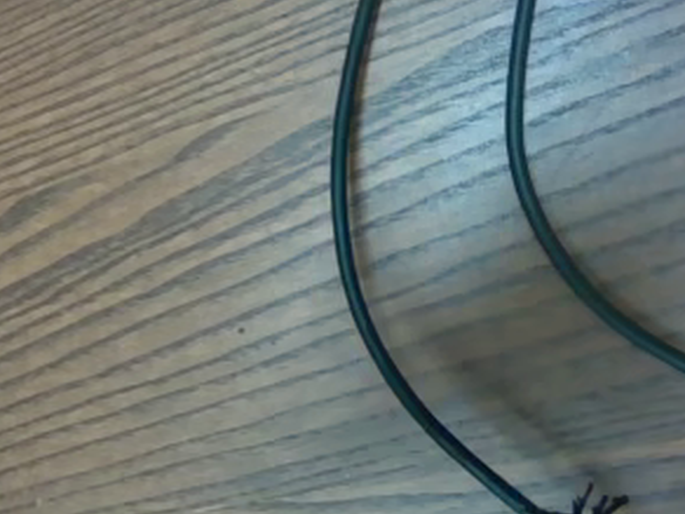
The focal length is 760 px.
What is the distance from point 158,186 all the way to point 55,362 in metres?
0.075

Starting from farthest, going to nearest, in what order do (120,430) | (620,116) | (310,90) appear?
(120,430), (310,90), (620,116)

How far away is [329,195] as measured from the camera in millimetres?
232

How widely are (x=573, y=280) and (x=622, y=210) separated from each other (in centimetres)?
2.3

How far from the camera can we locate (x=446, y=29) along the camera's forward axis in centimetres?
22.1

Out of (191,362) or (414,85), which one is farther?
(191,362)

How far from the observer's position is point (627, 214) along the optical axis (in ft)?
0.699

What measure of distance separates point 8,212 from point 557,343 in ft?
0.618

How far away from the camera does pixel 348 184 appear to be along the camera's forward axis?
231 millimetres

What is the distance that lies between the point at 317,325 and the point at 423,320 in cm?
3.3

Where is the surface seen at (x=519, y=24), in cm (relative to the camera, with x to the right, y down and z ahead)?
(4.8, -6.3, 21.5)

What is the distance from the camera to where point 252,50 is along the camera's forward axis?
0.236 metres

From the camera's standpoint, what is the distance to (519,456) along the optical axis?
0.224 m

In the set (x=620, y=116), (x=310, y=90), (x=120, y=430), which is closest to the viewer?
(x=620, y=116)

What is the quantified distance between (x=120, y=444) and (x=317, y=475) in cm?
7.1

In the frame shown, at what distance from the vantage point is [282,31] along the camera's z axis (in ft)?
0.764

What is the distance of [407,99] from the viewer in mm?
225

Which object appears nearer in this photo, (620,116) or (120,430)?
(620,116)

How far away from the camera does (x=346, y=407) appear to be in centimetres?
23.6

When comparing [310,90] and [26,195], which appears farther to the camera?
[26,195]

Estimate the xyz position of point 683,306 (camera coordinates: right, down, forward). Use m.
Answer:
(0.090, 0.013, 0.211)

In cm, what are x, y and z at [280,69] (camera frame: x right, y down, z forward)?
(-1.9, -5.7, 23.4)

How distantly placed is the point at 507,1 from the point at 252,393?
13.9 cm
